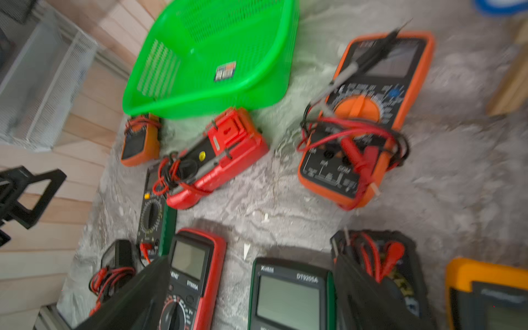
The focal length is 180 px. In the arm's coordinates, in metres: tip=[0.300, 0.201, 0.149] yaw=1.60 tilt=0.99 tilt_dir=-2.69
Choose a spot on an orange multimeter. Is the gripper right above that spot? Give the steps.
Orange multimeter: at (142, 128)
Going straight down, the gripper lands at: (321, 257)
Gap right in the image ≈ -0.364 m
Gap up in the image ≈ 0.245 m
Image right, in the arm's axes = (cos(yaw), sin(yaw)) = (cos(1.60), sin(1.60)) = (-0.029, 1.000)
Image up, in the arm's axes = (-sin(yaw), cos(yaw)) = (-1.000, -0.029)
Move = gap right × image right + gap up × image up = -0.364 × (-0.029, 1.000) + 0.245 × (-1.000, -0.029) = (-0.234, -0.371) m
Target = tip + move = (0.300, 0.201) + (-0.234, -0.371) = (0.066, -0.170) m
Length of the move = √((-0.234)² + (-0.371)²) = 0.439 m
Lined up (within 0.02 m)? 0.439 ≥ 0.02, so no
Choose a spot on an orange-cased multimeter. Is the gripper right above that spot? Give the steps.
Orange-cased multimeter: at (376, 95)
Going straight down, the gripper lands at: (321, 257)
Gap right in the image ≈ 0.084 m
Gap up in the image ≈ 0.143 m
Image right, in the arm's axes = (cos(yaw), sin(yaw)) = (cos(1.60), sin(1.60)) = (-0.029, 1.000)
Image up, in the arm's axes = (-sin(yaw), cos(yaw)) = (-1.000, -0.029)
Move = gap right × image right + gap up × image up = 0.084 × (-0.029, 1.000) + 0.143 × (-1.000, -0.029) = (-0.145, 0.080) m
Target = tip + move = (0.300, 0.201) + (-0.145, 0.080) = (0.155, 0.281) m
Length of the move = √((-0.145)² + 0.080²) = 0.166 m
Lined up (within 0.02 m)? 0.166 ≥ 0.02, so no
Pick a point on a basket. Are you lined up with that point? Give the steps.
Basket: at (213, 62)
Going straight down, the gripper lands at: (321, 257)
Gap right in the image ≈ -0.195 m
Gap up in the image ≈ 0.384 m
Image right, in the arm's axes = (cos(yaw), sin(yaw)) = (cos(1.60), sin(1.60)) = (-0.029, 1.000)
Image up, in the arm's axes = (-sin(yaw), cos(yaw)) = (-1.000, -0.029)
Move = gap right × image right + gap up × image up = -0.195 × (-0.029, 1.000) + 0.384 × (-1.000, -0.029) = (-0.378, -0.206) m
Target = tip + move = (0.300, 0.201) + (-0.378, -0.206) = (-0.078, -0.005) m
Length of the move = √((-0.378)² + (-0.206)²) = 0.430 m
Lined up (within 0.02 m)? 0.430 ≥ 0.02, so no
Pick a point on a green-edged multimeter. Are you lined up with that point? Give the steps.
Green-edged multimeter: at (292, 296)
Going straight down, the gripper lands at: (321, 257)
Gap right in the image ≈ -0.026 m
Gap up in the image ≈ -0.033 m
Image right, in the arm's axes = (cos(yaw), sin(yaw)) = (cos(1.60), sin(1.60)) = (-0.029, 1.000)
Image up, in the arm's axes = (-sin(yaw), cos(yaw)) = (-1.000, -0.029)
Move = gap right × image right + gap up × image up = -0.026 × (-0.029, 1.000) + (-0.033) × (-1.000, -0.029) = (0.034, -0.025) m
Target = tip + move = (0.300, 0.201) + (0.034, -0.025) = (0.334, 0.176) m
Length of the move = √(0.034² + (-0.025)²) = 0.042 m
Lined up (within 0.02 m)? 0.042 ≥ 0.02, so no
